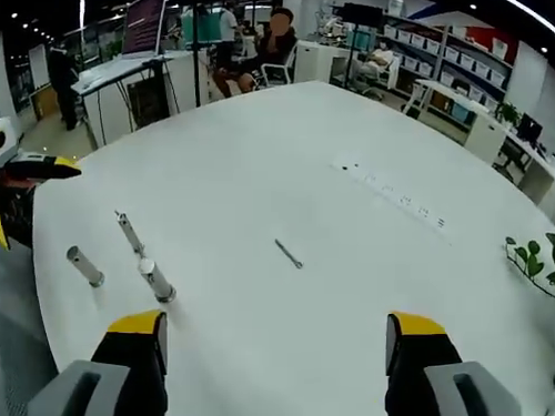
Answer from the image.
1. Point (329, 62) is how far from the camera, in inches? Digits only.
118
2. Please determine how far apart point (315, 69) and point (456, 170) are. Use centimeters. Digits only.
301
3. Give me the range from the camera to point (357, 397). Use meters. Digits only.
0.17
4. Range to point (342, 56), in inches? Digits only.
122
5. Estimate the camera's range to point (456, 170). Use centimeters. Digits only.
52
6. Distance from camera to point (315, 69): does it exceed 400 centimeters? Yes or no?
no
